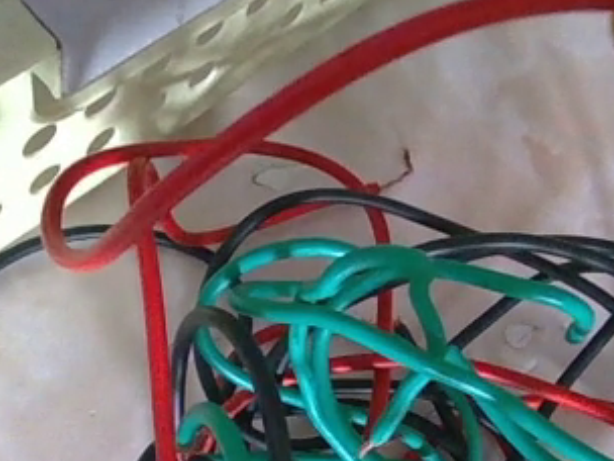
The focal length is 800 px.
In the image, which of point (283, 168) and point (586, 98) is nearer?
point (283, 168)

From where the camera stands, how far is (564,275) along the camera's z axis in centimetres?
18.7

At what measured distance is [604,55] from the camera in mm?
249

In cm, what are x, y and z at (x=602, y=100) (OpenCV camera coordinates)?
(8.7, -3.8, 24.1)

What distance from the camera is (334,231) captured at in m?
0.20

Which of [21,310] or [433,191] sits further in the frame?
[433,191]

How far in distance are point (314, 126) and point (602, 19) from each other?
0.352ft

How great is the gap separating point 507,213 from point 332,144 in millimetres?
50

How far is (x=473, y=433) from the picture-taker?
16.2 centimetres

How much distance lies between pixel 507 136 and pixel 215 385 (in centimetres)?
11.9

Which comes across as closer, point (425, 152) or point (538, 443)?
point (538, 443)

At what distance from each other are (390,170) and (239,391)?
0.277 ft

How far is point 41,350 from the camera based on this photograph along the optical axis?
17.1 cm

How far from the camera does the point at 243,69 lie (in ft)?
0.67

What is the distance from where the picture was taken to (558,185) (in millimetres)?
223

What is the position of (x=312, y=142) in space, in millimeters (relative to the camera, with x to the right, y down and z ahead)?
(1, -23, 211)

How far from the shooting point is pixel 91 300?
17.9cm
